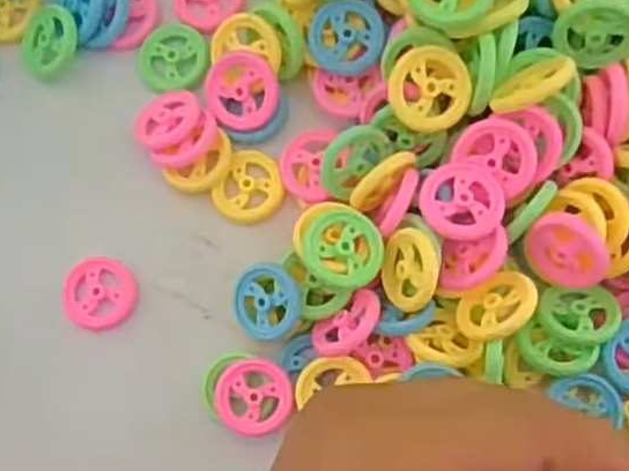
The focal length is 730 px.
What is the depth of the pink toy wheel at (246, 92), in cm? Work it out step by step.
Endpoints: (241, 50), (241, 133)
True size ≈ 3.4 cm
Size in the image = 133 - 50 = 83 px
Distance = focal length · true size / size in the image = 730 · 3.4 / 83 = 29.9 cm
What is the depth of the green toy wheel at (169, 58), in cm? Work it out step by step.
Endpoints: (173, 22), (173, 91)
True size ≈ 2.9 cm
Size in the image = 91 - 22 = 69 px
Distance = focal length · true size / size in the image = 730 · 2.9 / 69 = 30.7 cm
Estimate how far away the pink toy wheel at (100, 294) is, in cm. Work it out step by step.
Endpoints: (61, 294), (138, 294)
True size ≈ 3.2 cm
Size in the image = 138 - 61 = 77 px
Distance = focal length · true size / size in the image = 730 · 3.2 / 77 = 30.3 cm
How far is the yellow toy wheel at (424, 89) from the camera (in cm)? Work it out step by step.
Endpoints: (429, 44), (429, 134)
True size ≈ 3.3 cm
Size in the image = 134 - 44 = 90 px
Distance = focal length · true size / size in the image = 730 · 3.3 / 90 = 26.8 cm
